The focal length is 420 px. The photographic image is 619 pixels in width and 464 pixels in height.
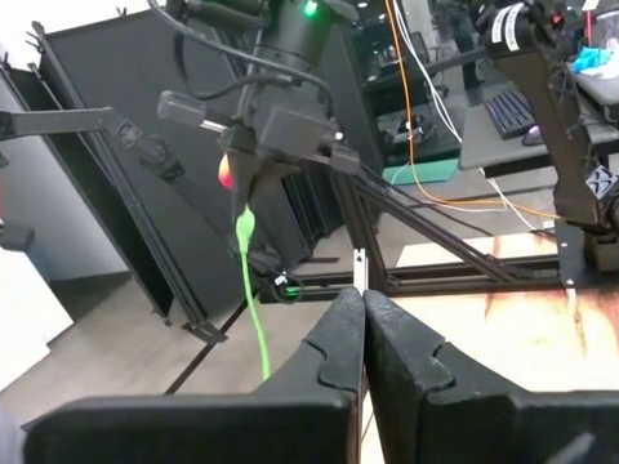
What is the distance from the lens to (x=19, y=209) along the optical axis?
11.965 feet

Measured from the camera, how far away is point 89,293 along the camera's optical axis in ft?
12.664

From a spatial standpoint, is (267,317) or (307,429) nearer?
(307,429)

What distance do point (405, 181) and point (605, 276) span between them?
3.058 meters

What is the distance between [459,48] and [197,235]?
244.1 centimetres

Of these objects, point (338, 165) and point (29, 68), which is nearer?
point (338, 165)

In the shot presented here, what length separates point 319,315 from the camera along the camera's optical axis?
231.4 cm

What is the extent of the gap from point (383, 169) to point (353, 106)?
785 mm

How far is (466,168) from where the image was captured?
41.78 inches

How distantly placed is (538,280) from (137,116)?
6.879 ft

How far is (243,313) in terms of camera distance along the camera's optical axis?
260.4 cm

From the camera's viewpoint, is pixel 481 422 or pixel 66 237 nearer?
pixel 481 422

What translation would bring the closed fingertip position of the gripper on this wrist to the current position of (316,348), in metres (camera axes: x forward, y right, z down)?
(-0.037, -0.014, 0.001)

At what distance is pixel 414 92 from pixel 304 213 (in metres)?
1.459

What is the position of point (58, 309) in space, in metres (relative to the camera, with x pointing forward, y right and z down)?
(3.293, -1.940, 0.603)

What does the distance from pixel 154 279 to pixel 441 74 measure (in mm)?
2675

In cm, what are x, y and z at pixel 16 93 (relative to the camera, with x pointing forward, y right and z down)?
(226.8, -155.8, -73.8)

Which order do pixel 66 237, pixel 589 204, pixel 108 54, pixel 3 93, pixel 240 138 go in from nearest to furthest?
pixel 240 138, pixel 589 204, pixel 108 54, pixel 3 93, pixel 66 237

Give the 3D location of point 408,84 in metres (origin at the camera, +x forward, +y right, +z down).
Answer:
(3.416, 0.817, -1.223)

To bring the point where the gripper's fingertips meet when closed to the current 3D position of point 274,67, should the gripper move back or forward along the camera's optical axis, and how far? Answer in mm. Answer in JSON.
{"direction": "forward", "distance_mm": 224}

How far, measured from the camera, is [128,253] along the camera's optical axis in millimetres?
2627

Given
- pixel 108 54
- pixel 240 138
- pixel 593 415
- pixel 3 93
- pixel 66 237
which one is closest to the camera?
pixel 593 415

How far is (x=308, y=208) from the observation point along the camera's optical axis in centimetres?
304.2

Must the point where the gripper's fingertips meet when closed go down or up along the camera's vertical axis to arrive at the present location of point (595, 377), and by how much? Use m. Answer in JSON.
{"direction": "down", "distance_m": 0.151}

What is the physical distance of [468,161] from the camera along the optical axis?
1.074 metres

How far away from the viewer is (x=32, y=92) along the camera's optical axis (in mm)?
2320

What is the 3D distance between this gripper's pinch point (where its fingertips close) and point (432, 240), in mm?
594
